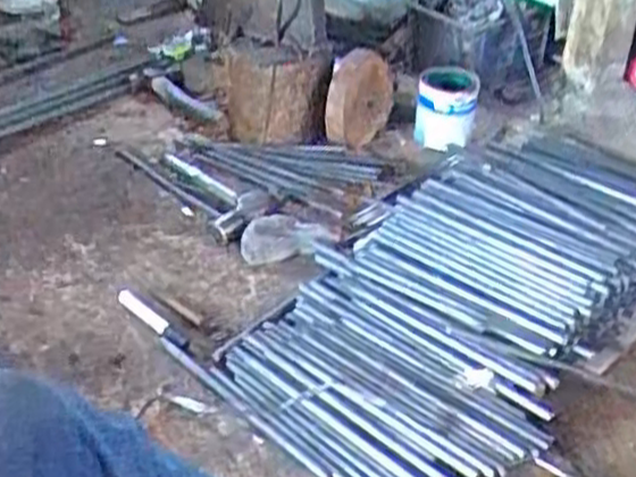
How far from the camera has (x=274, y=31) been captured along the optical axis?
4.594 feet

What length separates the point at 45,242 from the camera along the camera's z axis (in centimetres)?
123.5

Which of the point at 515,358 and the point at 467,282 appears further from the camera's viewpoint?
the point at 467,282

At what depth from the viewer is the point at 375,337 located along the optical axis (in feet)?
3.62

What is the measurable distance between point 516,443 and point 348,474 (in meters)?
0.20

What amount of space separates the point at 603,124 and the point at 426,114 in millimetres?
408

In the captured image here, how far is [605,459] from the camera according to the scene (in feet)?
3.19

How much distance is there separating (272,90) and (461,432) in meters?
0.68

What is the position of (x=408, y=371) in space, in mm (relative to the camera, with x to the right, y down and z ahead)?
(111, 164, 1046)

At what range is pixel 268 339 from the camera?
1.11m

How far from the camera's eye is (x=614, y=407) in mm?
1034

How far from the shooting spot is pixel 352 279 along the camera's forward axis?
1.19m

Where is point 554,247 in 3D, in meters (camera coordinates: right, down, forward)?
(0.335, 0.012, 1.200)

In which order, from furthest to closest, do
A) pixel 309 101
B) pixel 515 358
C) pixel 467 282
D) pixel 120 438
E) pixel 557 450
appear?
1. pixel 309 101
2. pixel 467 282
3. pixel 515 358
4. pixel 557 450
5. pixel 120 438

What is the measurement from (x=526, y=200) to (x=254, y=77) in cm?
49.4

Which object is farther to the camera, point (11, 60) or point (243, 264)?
point (11, 60)

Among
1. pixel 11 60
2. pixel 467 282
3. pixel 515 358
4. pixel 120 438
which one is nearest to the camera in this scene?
pixel 120 438

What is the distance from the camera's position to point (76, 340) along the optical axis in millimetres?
1157

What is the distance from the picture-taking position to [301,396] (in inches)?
40.21

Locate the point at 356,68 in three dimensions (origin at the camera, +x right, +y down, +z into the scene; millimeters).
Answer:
(62, -276, 1390)

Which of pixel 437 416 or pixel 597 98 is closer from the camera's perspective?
pixel 437 416

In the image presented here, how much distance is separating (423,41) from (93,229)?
31.65 inches

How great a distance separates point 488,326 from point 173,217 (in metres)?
0.56
